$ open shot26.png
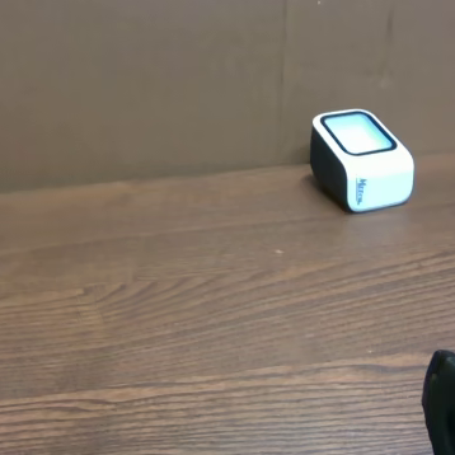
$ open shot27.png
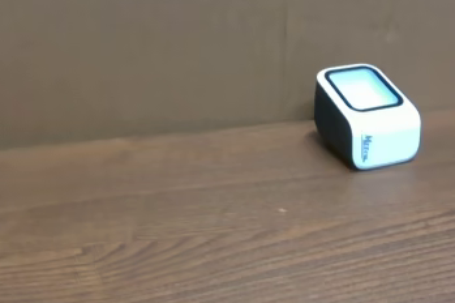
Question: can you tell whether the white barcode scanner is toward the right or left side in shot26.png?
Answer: Right

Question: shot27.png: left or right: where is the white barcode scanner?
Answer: Right

